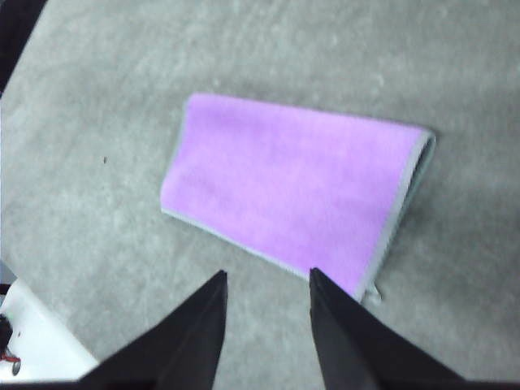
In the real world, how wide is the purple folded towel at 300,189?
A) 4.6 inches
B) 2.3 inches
A)
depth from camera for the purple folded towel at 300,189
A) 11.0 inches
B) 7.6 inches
A)
